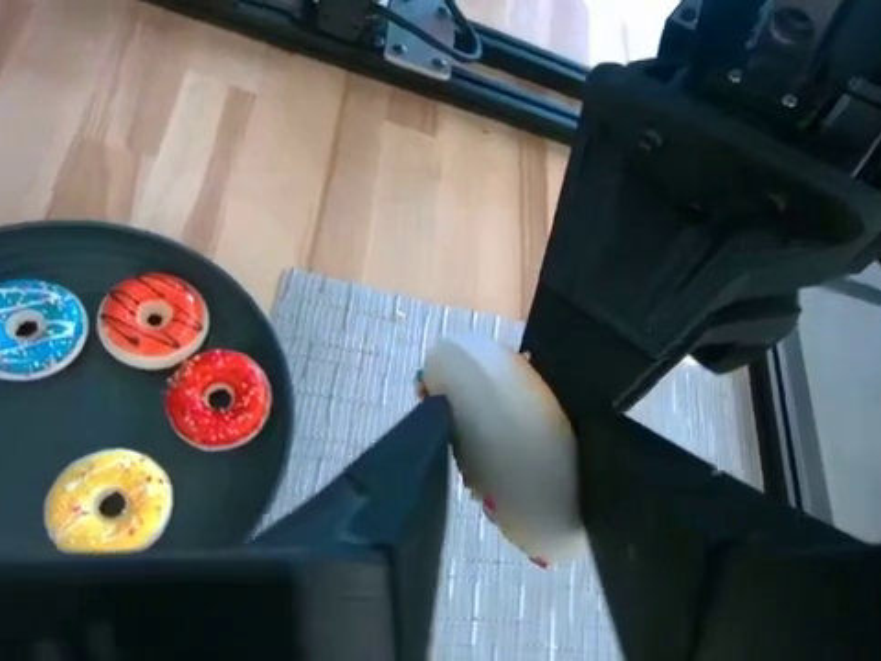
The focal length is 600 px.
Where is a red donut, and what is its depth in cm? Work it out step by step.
Position in the image: (217, 388)
Opposite edges: (182, 437), (254, 364)
Apparent size = sqrt((254 - 182)^2 + (437 - 364)^2) = 103 px
Real size: about 4.8 cm
Distance = focal length * real size / apparent size = 600 * 4.8 / 103 = 28.0 cm
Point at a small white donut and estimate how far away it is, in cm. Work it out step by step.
Position in the image: (514, 432)
Opposite edges: (463, 337), (566, 558)
Apparent size = sqrt((566 - 463)^2 + (558 - 337)^2) = 244 px
Real size: about 4.3 cm
Distance = focal length * real size / apparent size = 600 * 4.3 / 244 = 10.6 cm
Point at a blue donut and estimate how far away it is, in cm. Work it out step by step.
Position in the image: (24, 320)
Opposite edges: (23, 280), (23, 379)
Apparent size = 379 - 280 = 99 px
Real size: about 4.7 cm
Distance = focal length * real size / apparent size = 600 * 4.7 / 99 = 28.5 cm
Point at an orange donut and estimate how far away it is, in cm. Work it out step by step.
Position in the image: (151, 314)
Opposite edges: (153, 274), (153, 369)
Apparent size = 369 - 274 = 95 px
Real size: about 5.0 cm
Distance = focal length * real size / apparent size = 600 * 5.0 / 95 = 31.6 cm
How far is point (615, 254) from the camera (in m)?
0.116
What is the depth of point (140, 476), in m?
0.273
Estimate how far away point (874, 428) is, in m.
1.862
